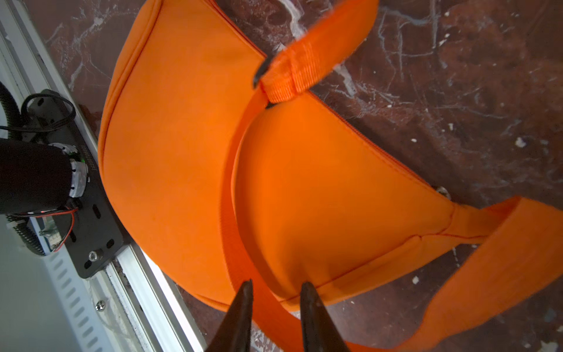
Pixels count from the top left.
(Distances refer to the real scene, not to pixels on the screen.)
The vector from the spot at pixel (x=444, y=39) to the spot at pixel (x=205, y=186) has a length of 20.5 cm.
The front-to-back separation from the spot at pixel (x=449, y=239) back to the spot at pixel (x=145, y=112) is 5.2 cm.
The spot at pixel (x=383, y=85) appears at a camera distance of 15.7 cm.
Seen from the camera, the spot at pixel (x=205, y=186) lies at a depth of 14.3 cm.
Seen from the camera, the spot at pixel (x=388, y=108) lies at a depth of 15.5 cm.
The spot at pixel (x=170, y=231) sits 14.3 cm from the camera.
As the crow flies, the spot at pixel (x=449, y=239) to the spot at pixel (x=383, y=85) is 11.1 cm.
